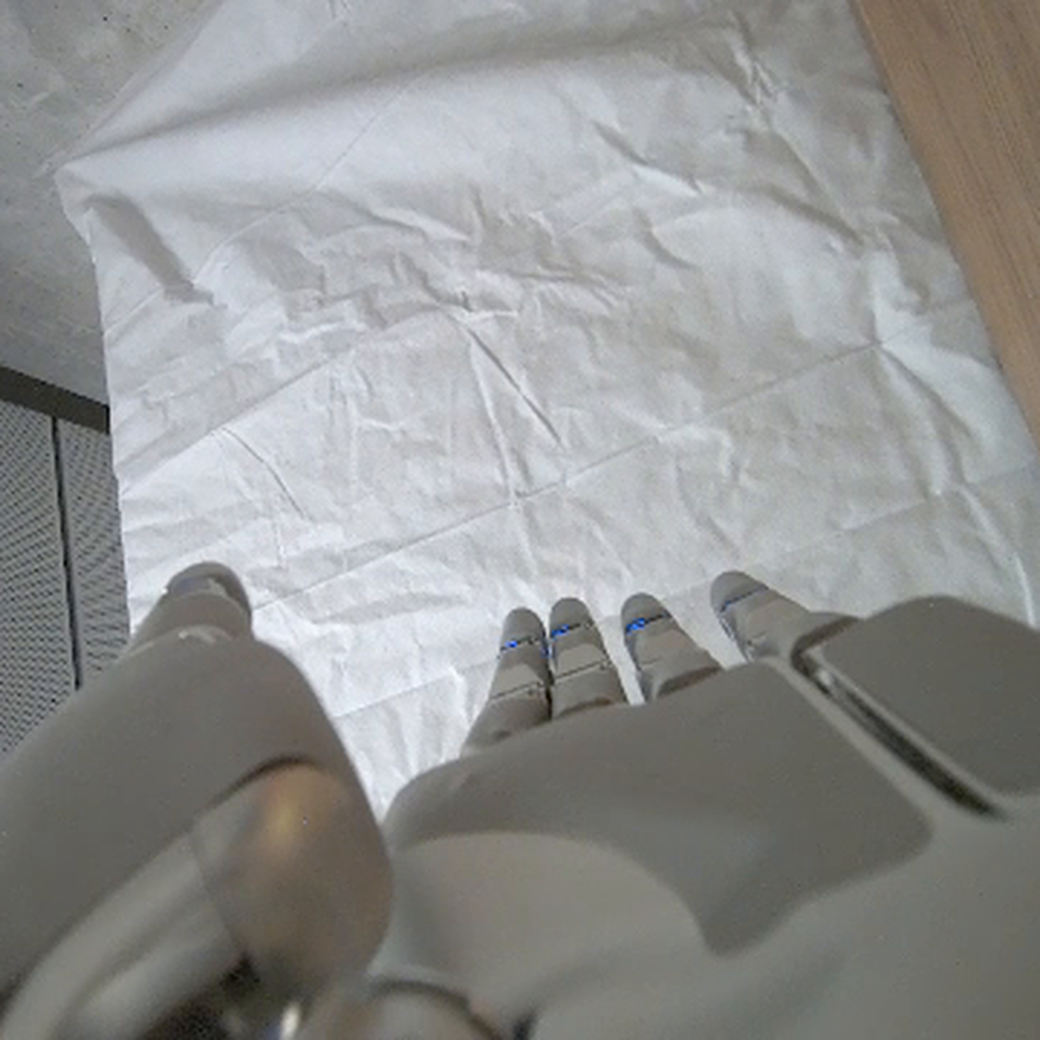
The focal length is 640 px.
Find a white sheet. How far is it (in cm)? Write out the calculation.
Position in the image: (547, 345)
Edges: (114, 438), (958, 270)
Apparent size = √((958 − 114)² + (438 − 270)²) = 861 px
Actual size ≈ 83.9 cm
Distance = focal length × actual size ÷ apparent size = 640 × 83.9 ÷ 861 = 62.4 cm
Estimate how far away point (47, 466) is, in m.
1.534
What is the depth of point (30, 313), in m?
1.339
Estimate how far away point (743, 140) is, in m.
0.519
